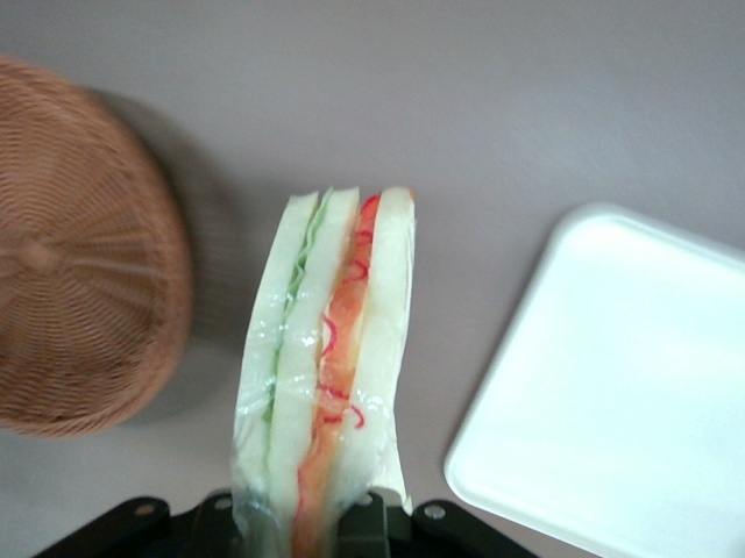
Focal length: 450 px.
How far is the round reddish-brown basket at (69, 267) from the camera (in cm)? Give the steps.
True size: about 25.3 cm
Edges: (96, 100), (96, 430)
Size in the image = 430 - 100 = 330 px
Distance from the camera = focal length * true size / size in the image = 450 * 25.3 / 330 = 34.5 cm
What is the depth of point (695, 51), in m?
0.292
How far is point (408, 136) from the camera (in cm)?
32.8
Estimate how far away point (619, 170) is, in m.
0.315
